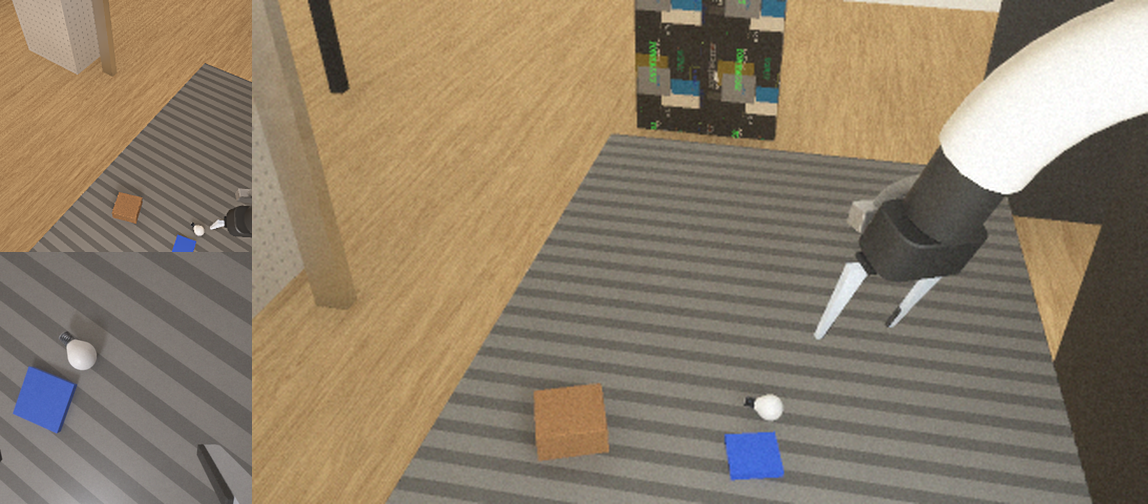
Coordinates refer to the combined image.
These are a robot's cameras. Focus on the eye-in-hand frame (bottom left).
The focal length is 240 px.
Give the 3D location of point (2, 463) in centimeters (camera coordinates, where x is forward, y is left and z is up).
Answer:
(25.4, 13.4, -9.2)

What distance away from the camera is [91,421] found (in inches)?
9.32

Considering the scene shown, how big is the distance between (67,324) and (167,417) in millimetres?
136

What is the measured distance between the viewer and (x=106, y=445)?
234mm

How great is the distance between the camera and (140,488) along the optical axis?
0.228 m

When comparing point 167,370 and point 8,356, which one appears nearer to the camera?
point 167,370

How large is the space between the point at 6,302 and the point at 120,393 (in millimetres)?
157

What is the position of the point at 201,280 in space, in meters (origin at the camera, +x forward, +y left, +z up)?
(0.218, -0.069, 0.089)

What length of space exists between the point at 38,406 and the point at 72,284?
0.128m

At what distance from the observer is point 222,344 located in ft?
0.705

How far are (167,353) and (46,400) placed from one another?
0.128 metres

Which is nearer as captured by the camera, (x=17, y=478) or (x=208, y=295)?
(x=208, y=295)

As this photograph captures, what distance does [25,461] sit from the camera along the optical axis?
0.249 meters

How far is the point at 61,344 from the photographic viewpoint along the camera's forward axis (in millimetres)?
242

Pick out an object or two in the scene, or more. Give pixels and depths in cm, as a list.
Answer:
- tile (44, 399): 23.6 cm
- bulb (78, 352): 21.0 cm

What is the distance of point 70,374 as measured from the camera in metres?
0.240

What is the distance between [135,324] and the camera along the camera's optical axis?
22.9 centimetres
